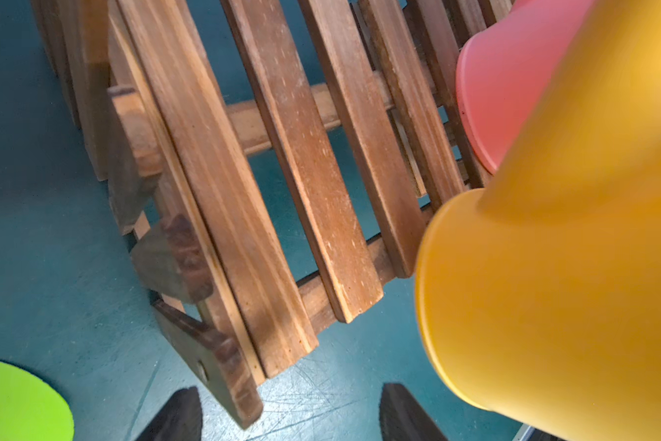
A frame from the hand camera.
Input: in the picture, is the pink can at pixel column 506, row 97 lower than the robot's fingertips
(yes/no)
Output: no
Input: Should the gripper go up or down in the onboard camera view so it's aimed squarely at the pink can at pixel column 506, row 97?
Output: up
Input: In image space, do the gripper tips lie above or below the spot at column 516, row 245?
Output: below
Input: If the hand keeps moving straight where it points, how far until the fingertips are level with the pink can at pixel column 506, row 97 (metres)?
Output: 0.115
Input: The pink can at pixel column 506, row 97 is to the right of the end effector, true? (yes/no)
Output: yes
